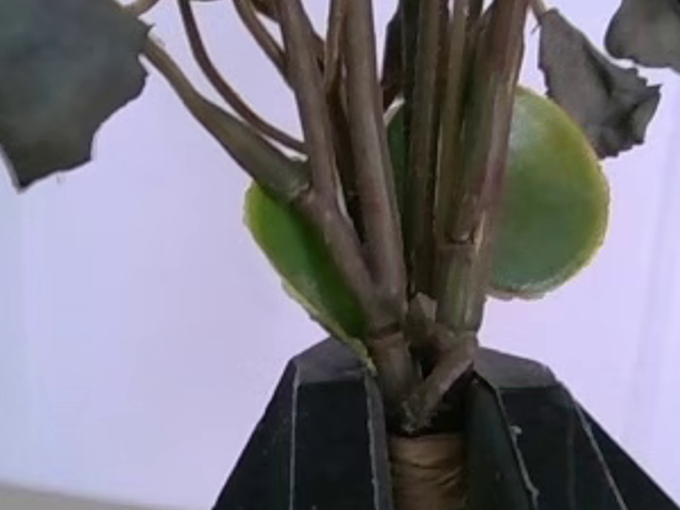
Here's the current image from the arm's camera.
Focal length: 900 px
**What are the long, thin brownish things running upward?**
Plant stems

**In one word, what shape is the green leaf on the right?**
Round

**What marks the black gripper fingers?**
The black fingers have thin, pale lines along their edges.

**Where along the depth axis is the bushy bouquet seen at (415, 82), counting from the camera? In meters, please. Return JSON.**
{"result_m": 0.091}

